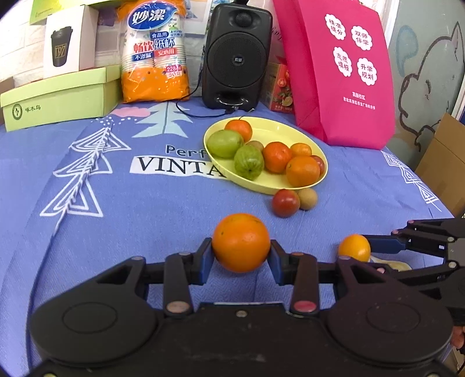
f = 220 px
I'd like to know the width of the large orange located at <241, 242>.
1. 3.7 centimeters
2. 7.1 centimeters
1. 3.7 centimeters

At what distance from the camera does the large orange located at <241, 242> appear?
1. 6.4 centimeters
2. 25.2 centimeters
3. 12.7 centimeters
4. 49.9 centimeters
3. 12.7 centimeters

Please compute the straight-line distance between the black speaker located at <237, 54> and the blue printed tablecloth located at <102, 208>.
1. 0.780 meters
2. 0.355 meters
2. 0.355 meters

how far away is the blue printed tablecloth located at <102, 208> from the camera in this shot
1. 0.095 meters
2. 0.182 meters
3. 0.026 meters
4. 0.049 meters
2. 0.182 meters

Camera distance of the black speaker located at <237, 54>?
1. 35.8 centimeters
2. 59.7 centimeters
1. 35.8 centimeters

